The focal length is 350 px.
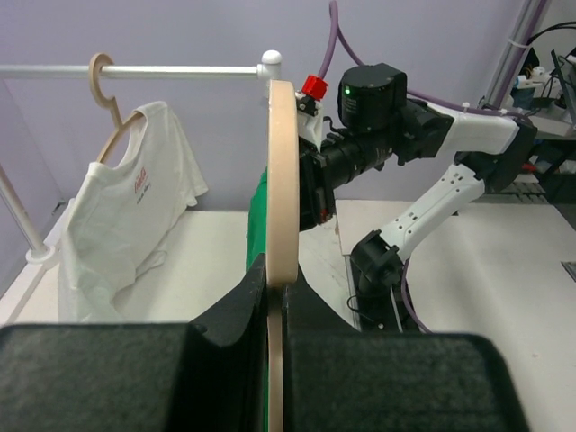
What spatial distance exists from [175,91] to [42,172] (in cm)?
41.4

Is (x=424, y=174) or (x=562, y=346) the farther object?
(x=424, y=174)

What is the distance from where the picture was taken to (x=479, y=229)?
2.923 feet

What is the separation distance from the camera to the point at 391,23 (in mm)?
657

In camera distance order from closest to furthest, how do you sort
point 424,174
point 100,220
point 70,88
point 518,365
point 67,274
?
point 67,274 → point 100,220 → point 518,365 → point 70,88 → point 424,174

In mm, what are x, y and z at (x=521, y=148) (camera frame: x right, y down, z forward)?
(364, -113, 555)

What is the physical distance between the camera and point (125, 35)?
0.684 m

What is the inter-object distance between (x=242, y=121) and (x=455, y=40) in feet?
1.530

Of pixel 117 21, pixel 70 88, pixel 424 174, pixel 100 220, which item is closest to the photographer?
pixel 100 220

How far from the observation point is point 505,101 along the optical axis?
719mm

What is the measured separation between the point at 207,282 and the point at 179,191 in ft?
0.792

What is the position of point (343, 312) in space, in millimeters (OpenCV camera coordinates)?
(99, 187, 696)

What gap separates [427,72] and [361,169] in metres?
0.426

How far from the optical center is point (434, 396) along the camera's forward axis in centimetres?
3.8

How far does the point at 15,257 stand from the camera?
769 mm

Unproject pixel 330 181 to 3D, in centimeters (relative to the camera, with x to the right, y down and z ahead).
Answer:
(4.1, -4.1, 38.9)

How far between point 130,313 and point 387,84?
2.008 ft

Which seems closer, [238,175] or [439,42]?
[439,42]

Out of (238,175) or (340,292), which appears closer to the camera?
(340,292)

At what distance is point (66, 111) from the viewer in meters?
0.786

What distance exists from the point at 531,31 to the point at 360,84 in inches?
19.27

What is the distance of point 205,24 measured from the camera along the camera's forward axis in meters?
0.669

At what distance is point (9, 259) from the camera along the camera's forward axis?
752 mm
